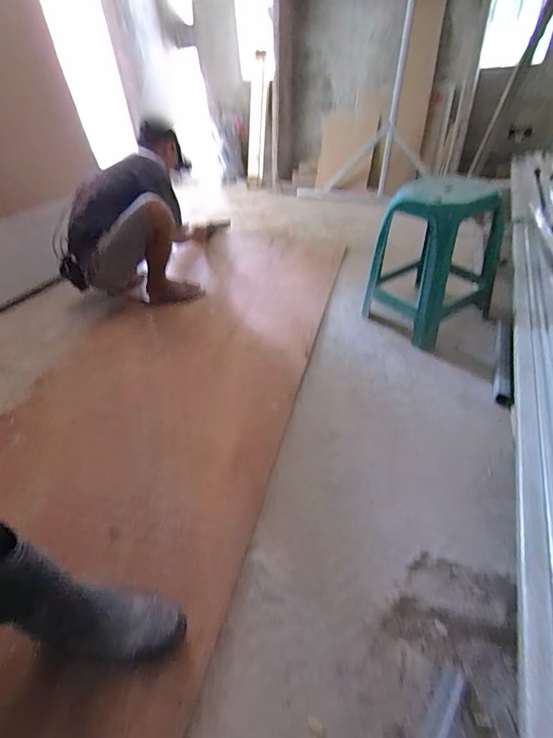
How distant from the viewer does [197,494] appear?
94.1cm

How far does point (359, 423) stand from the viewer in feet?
3.66

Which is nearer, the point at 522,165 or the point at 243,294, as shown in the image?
the point at 243,294

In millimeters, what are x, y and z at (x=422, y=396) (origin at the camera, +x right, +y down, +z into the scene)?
(439, 82, 1168)

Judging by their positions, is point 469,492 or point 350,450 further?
point 350,450

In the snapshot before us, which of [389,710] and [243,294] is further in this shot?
[243,294]

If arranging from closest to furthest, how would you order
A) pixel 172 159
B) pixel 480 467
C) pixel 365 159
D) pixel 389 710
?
pixel 389 710, pixel 480 467, pixel 172 159, pixel 365 159

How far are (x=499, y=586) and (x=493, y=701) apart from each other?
0.610 feet

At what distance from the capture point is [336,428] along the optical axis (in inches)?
43.58

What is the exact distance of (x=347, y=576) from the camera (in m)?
0.79

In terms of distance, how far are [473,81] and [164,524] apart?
8.858 ft

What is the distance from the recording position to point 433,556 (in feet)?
2.61

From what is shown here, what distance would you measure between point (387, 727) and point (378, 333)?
1.07 meters

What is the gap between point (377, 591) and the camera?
2.517ft

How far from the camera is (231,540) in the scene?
85.1cm

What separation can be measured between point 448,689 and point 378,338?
98.6 centimetres

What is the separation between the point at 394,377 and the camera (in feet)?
4.11

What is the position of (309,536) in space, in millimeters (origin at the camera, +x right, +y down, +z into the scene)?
(72, 368, 853)

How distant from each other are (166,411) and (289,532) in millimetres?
566

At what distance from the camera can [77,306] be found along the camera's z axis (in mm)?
1834

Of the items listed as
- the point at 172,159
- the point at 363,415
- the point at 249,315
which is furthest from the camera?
the point at 172,159

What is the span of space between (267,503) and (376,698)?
0.40m

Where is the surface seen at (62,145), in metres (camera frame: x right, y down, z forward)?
(-0.877, -0.916, 1.590)
